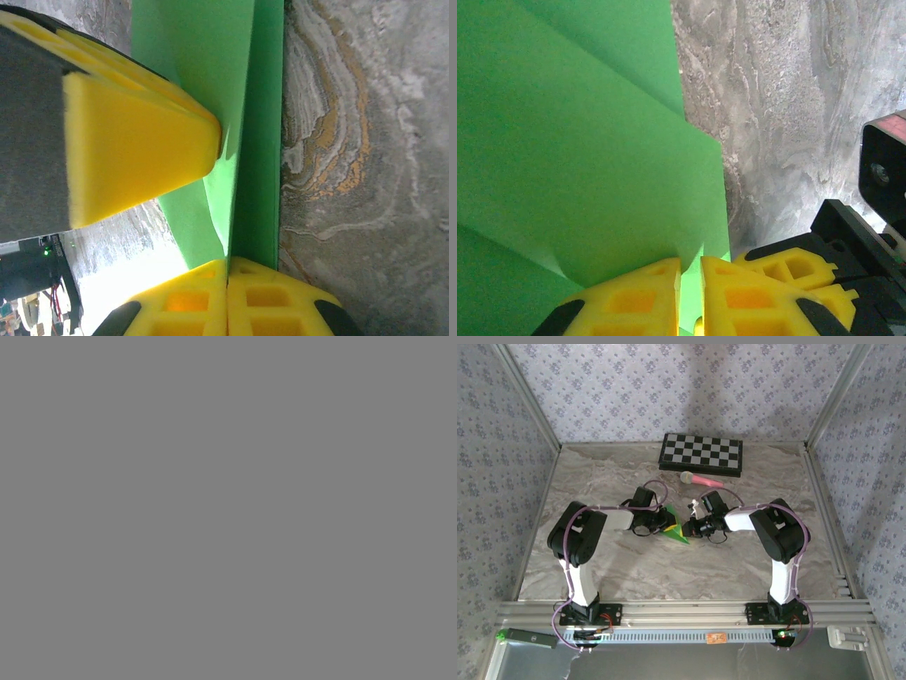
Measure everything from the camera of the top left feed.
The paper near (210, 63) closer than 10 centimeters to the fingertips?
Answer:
Yes
